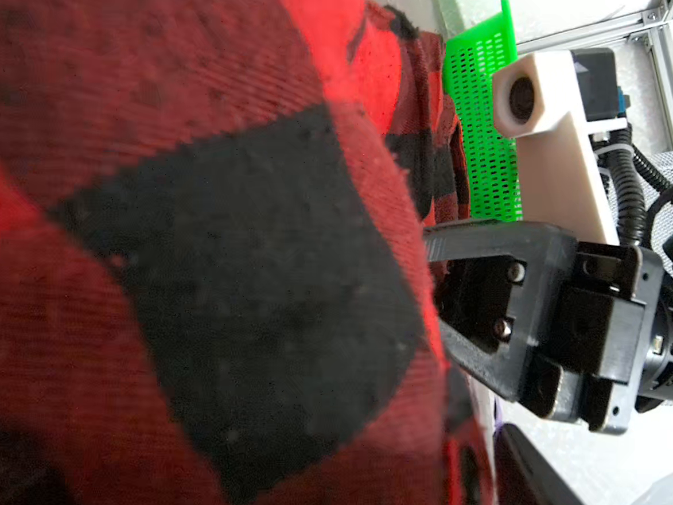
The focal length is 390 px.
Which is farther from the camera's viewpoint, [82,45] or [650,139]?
[650,139]

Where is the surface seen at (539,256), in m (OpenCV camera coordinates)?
(0.080, 0.001, 0.144)

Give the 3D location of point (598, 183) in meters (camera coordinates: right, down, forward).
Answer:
(0.116, -0.029, 0.158)

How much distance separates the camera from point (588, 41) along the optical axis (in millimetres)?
664

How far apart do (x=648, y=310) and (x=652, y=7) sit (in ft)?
2.600

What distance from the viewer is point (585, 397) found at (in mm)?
138

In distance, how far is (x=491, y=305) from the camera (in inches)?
6.00

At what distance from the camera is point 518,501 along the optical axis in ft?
0.238

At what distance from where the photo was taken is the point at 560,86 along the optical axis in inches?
6.31

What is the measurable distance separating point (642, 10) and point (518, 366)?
0.816 meters

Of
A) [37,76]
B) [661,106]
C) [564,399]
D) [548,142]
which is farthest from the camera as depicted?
[661,106]

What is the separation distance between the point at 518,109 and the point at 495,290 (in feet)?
0.277

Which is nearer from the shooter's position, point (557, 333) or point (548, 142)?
point (557, 333)

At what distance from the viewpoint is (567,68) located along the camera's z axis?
15.9 cm

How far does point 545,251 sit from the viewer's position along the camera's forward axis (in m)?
0.144

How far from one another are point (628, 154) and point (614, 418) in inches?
4.95

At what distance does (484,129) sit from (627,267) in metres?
0.387

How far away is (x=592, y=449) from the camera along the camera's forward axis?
2.079 ft

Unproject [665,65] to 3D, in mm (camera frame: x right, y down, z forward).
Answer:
(590, -313, 614)

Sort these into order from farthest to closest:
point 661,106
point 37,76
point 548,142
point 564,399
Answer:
point 661,106 → point 548,142 → point 564,399 → point 37,76

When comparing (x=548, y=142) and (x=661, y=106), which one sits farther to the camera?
(x=661, y=106)

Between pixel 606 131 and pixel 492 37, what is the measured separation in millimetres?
374

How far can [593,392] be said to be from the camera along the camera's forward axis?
0.137m
